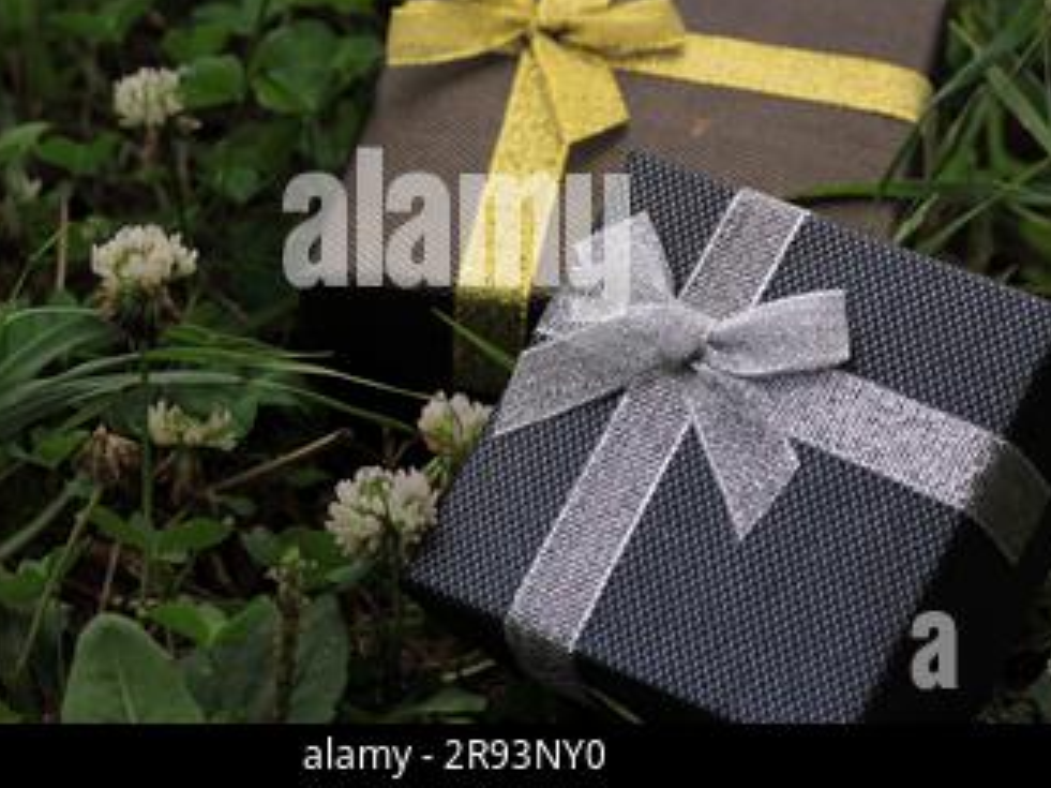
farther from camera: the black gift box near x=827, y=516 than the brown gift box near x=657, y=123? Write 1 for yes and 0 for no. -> 0
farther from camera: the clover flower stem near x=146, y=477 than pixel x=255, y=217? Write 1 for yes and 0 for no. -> 0
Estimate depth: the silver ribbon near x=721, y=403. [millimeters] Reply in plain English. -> The camera sees the silver ribbon near x=721, y=403 at a depth of 579 mm.
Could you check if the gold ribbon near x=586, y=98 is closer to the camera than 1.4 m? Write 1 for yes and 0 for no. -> 1
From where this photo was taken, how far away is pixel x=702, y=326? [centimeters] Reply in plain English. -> The z-distance from the camera to pixel x=702, y=326 is 58.6 cm.
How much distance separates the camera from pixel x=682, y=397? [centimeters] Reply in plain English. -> Looking through the camera, pixel x=682, y=397 is about 58.3 cm away.
